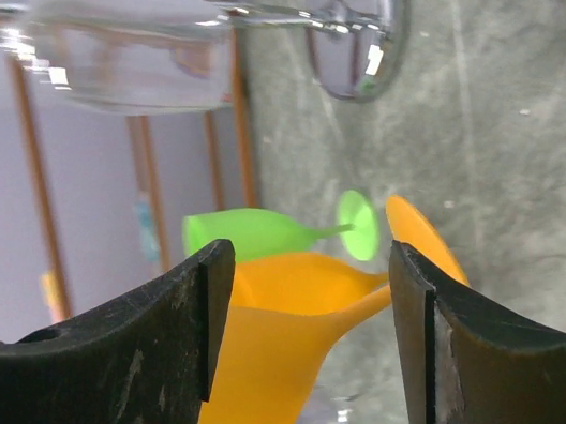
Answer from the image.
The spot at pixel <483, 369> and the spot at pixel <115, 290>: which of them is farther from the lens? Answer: The spot at pixel <115, 290>.
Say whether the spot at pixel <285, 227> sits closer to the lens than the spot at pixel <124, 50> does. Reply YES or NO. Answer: NO.
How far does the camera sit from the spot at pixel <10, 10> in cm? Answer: 28.3 centimeters.
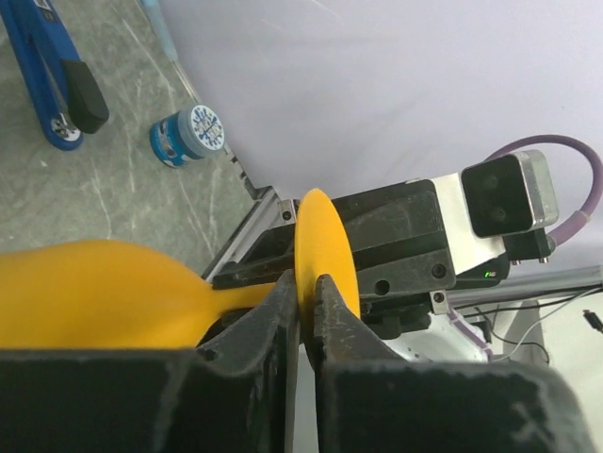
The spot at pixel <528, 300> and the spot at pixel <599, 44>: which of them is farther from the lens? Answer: The spot at pixel <528, 300>.
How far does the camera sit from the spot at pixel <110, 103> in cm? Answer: 48.6 centimeters.
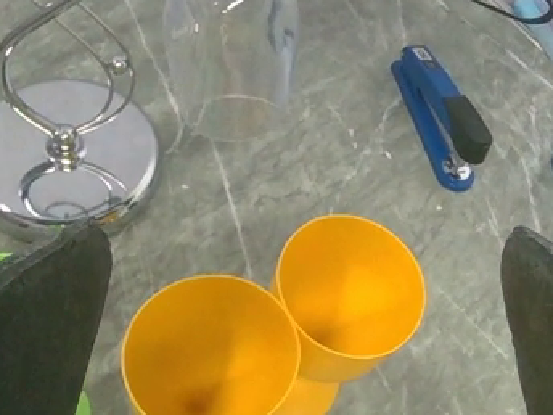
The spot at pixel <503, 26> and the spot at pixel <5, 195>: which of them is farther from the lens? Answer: The spot at pixel <503, 26>.
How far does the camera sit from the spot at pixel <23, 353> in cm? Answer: 11.3 centimeters.
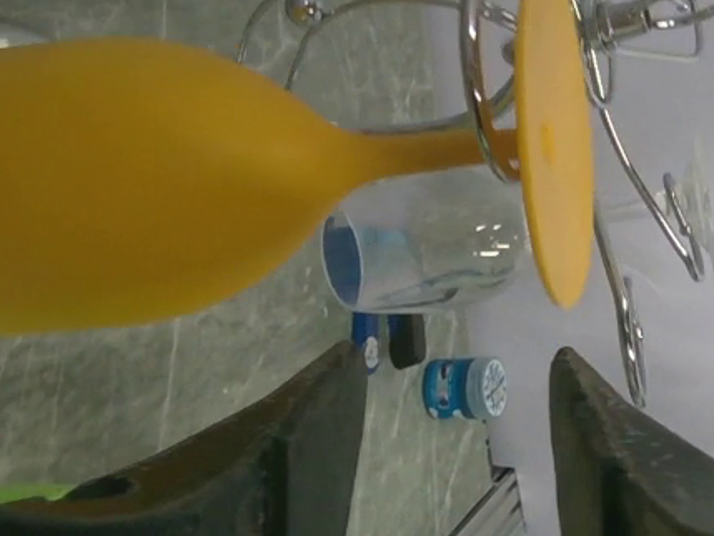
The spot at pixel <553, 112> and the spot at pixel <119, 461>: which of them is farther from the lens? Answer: The spot at pixel <119, 461>.
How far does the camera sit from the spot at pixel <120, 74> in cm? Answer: 17.9 centimeters.
